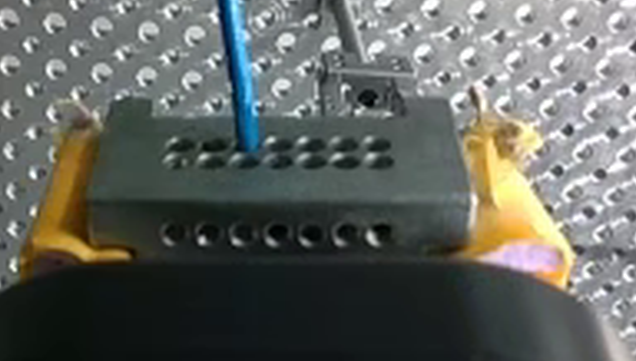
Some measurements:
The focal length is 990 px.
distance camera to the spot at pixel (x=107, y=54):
43.6 cm
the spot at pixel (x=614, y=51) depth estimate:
45.2 cm
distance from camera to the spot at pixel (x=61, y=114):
44.4 cm
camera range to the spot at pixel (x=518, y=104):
45.9 cm
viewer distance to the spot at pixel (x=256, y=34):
43.7 cm
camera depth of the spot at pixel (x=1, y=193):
46.0 cm
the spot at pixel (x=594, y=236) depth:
49.1 cm
